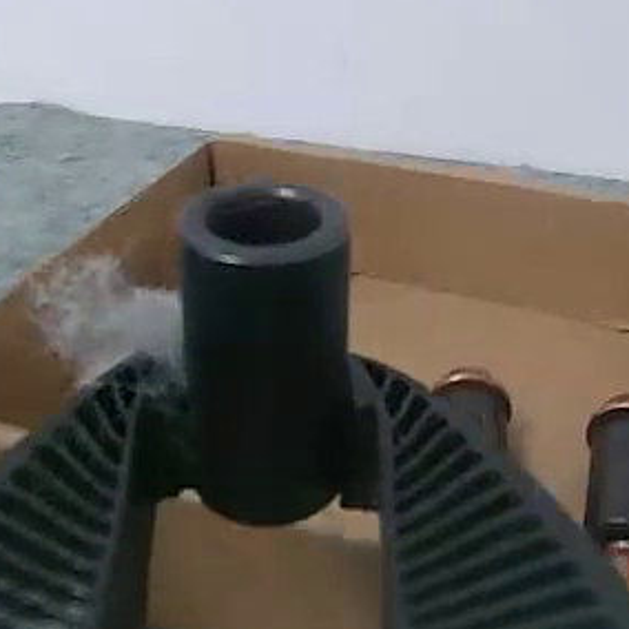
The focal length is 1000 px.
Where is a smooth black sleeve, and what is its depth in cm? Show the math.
Location: (260, 311)
Edges: (264, 182), (269, 523)
Span in the image = sqrt((269 - 264)^2 + (523 - 182)^2) = 341 px
Real span: about 3.9 cm
Distance from the camera = focal length * real span / span in the image = 1000 * 3.9 / 341 = 11.4 cm
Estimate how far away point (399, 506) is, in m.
0.097
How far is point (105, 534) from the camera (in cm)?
9.4
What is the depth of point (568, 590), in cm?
8.4
